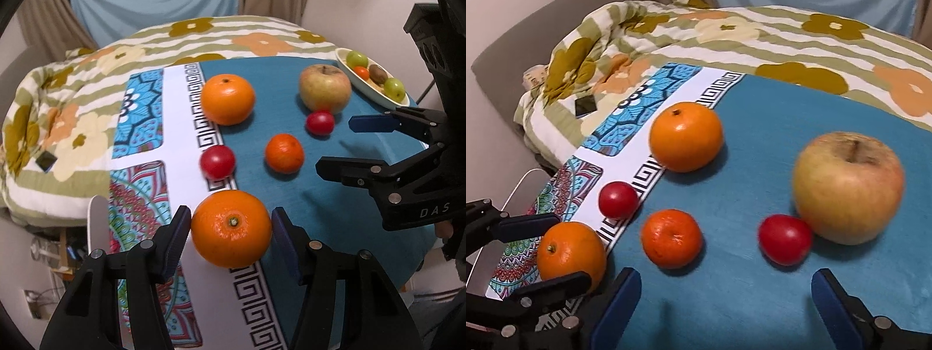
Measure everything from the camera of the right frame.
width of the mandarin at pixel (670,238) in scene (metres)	0.04
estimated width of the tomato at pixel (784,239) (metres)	0.03
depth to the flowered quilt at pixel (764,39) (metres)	0.72
